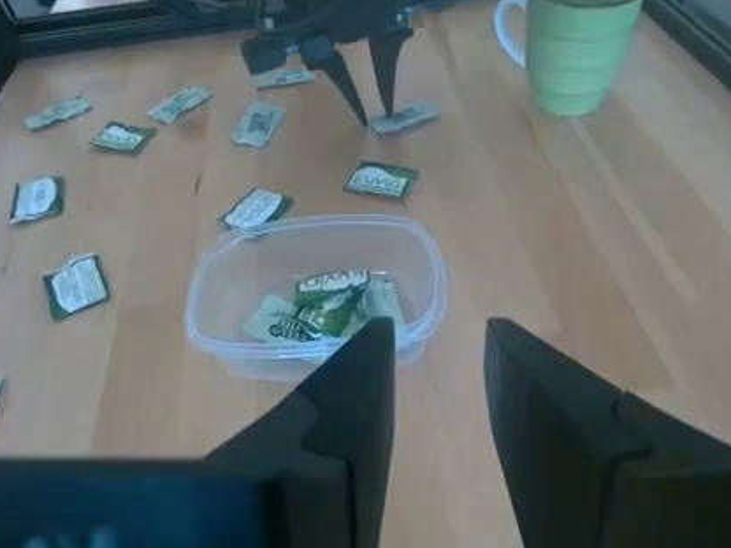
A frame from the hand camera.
Q: Assess if point column 94, row 146 is at a larger distance from the camera than point column 471, row 253.
A: Yes.
Q: Camera-wise, point column 689, row 396 or point column 109, row 332, which is closer?
A: Point column 689, row 396.
Q: Give an estimate of the distance between point column 471, row 253 and point column 109, row 332. I need it in inches.
A: Around 9.7 inches.
Q: From the camera, how far is point column 250, row 364? I need it in inches.
A: Around 13.0 inches.
Q: Of point column 111, row 136 and point column 622, row 25, is the latter farther from the camera?
A: No.
Q: Determine the distance from point column 94, row 146 to point column 111, row 136. I need it in inches.
A: Around 0.7 inches.
